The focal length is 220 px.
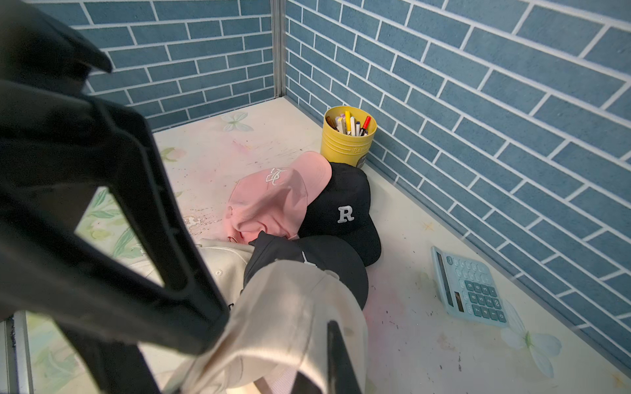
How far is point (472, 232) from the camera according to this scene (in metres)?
0.536

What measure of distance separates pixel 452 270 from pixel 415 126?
314 mm

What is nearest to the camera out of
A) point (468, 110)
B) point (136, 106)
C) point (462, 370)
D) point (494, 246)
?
point (462, 370)

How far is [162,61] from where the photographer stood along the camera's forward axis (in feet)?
1.957

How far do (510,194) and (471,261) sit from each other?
0.485 feet

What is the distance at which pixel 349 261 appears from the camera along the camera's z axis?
0.409 meters

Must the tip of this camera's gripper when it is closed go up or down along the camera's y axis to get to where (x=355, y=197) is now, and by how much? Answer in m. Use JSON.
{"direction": "up", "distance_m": 0.064}

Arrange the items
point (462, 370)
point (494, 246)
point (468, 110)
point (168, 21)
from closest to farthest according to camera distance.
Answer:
point (462, 370), point (468, 110), point (494, 246), point (168, 21)

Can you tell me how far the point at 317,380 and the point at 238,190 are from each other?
0.425 meters

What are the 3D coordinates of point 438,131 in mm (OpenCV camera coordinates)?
(270, -152, 498)

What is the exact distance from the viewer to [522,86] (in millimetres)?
368

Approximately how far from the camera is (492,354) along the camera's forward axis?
0.387 m

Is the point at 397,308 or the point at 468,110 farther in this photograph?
the point at 468,110

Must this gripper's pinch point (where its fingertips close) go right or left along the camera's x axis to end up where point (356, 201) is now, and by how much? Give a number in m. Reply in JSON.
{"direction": "right", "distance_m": 0.076}

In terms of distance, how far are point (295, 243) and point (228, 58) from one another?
0.640 metres

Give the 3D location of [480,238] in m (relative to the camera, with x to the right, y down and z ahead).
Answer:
(0.385, 0.075, 0.527)

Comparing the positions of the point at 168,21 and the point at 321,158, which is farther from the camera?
the point at 168,21

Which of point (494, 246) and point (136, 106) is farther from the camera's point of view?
point (136, 106)

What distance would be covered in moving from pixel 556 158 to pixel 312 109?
64.0 cm

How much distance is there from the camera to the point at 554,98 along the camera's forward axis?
0.346m

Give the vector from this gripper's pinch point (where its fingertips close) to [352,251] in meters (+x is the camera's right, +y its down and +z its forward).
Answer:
(0.065, 0.035, 0.334)

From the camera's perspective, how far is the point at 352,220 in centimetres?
45.1

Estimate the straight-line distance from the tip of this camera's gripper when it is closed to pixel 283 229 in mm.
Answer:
344

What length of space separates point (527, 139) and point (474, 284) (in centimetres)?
26.8

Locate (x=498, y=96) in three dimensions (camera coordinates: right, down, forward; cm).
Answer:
(32.2, -18.1, 39.6)

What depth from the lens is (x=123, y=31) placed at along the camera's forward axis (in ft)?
1.693

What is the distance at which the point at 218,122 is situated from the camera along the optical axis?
697 millimetres
